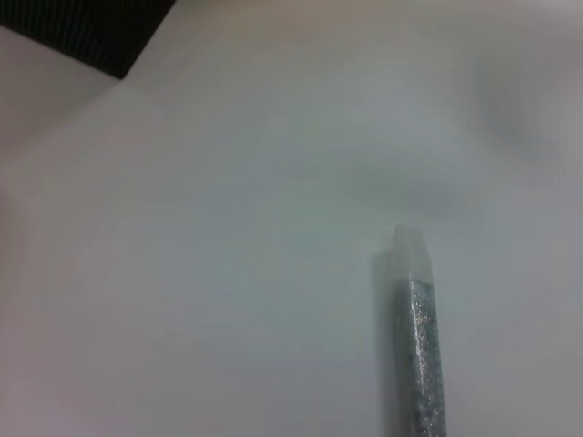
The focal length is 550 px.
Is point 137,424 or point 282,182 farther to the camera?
point 282,182

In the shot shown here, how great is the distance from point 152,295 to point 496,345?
125 mm

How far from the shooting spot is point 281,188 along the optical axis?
0.714 feet

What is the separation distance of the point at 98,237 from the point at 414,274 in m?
0.119

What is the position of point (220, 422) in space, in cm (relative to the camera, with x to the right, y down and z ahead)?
(-2.2, 6.8, 18.9)

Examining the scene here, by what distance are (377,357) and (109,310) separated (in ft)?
0.319

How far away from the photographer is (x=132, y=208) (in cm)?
21.4

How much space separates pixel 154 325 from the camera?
7.87 inches

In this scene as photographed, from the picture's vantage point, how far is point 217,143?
0.224 m

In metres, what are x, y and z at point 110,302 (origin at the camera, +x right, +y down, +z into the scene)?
(-0.063, 0.030, 0.203)

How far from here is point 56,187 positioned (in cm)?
21.7

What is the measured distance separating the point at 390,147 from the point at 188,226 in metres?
0.086

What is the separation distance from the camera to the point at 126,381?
0.636 feet

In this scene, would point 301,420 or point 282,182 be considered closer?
point 301,420

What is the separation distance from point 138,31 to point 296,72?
65mm

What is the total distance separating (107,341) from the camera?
198 mm

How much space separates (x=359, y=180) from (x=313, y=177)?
0.018 metres

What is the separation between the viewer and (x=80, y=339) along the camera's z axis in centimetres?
19.8

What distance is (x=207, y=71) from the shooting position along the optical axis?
23.5 cm

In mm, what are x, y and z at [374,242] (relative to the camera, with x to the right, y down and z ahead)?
(34, 8, 210)

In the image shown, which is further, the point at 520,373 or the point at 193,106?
the point at 193,106
